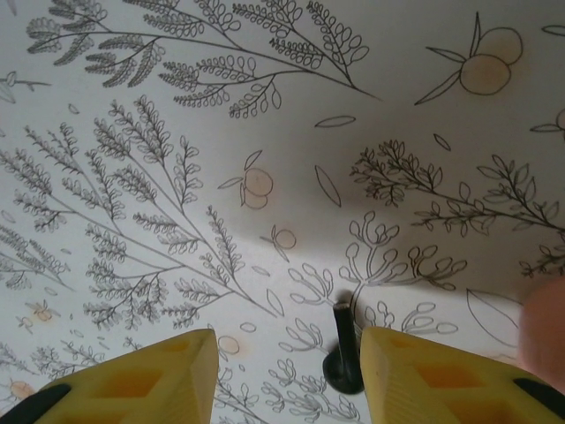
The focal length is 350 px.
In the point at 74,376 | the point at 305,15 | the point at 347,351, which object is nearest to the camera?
the point at 74,376

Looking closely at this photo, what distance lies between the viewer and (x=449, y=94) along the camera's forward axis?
85 millimetres

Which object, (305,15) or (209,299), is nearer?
(305,15)

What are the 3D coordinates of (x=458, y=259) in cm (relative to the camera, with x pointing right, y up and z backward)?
(5.0, -1.4, -9.9)

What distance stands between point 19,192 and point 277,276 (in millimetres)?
110

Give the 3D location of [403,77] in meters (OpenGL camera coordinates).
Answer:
(0.030, 0.034, -0.086)

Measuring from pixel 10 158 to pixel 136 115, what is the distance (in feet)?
0.207

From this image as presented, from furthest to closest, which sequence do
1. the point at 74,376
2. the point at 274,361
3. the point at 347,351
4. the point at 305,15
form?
the point at 274,361, the point at 347,351, the point at 305,15, the point at 74,376

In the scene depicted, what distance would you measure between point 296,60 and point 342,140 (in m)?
0.025

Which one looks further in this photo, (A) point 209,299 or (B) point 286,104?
(A) point 209,299

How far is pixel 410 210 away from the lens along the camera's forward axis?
0.098 m

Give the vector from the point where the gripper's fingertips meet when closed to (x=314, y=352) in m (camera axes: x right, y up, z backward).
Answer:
(0.010, -0.016, -0.033)

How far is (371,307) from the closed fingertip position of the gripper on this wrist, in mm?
34

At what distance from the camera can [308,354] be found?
127 millimetres

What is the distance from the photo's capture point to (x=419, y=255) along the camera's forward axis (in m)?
0.102

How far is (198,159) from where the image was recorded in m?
0.110

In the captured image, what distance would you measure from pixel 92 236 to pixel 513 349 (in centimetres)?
15.3

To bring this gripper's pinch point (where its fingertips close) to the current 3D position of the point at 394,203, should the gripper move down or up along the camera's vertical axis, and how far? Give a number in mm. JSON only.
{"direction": "up", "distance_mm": 38}

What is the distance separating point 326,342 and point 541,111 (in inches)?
3.71

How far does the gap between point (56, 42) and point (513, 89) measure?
0.132m

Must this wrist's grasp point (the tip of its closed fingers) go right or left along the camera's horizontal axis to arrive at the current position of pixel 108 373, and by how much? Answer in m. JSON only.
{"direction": "left", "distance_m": 0.036}

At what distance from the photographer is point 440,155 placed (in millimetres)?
91

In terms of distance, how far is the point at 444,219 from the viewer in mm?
96

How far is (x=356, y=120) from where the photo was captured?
93 mm

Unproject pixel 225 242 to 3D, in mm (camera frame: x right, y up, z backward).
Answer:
(-21, -11, -119)

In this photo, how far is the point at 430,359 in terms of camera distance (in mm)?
71
